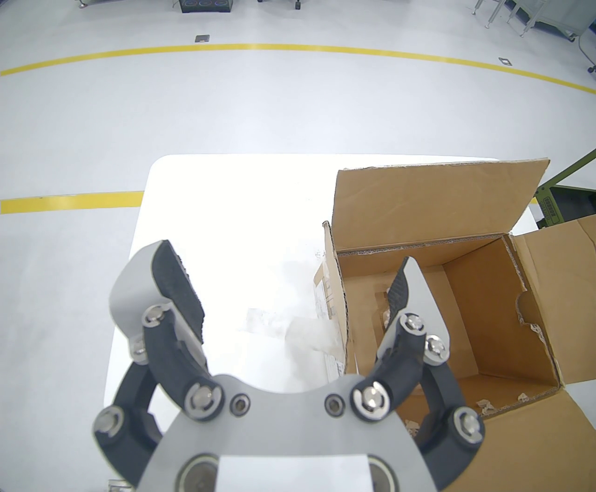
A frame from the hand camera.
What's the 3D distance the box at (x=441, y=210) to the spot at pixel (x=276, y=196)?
~345 millimeters
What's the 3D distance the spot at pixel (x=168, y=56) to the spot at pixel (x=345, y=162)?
~2046 millimeters
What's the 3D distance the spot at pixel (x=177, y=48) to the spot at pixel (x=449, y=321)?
~2539 millimeters
